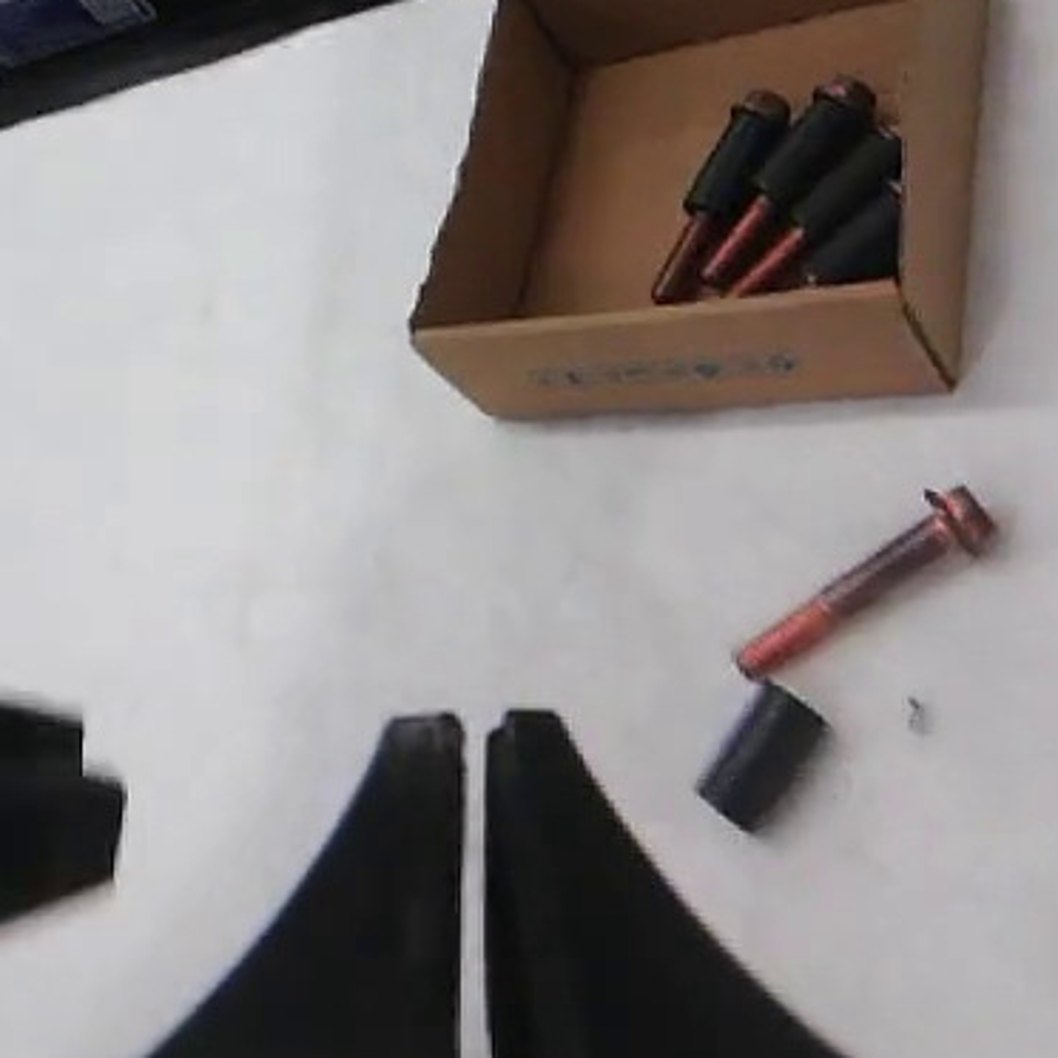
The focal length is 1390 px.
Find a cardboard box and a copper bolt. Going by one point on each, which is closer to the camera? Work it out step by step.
Cardboard box: pixel (627, 44), depth ≈ 46.6 cm
Copper bolt: pixel (962, 521), depth ≈ 33.0 cm
Depths: 33.0 < 46.6
Closer: copper bolt
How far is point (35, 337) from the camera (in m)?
0.57
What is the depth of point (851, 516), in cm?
35.6
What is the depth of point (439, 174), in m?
0.49
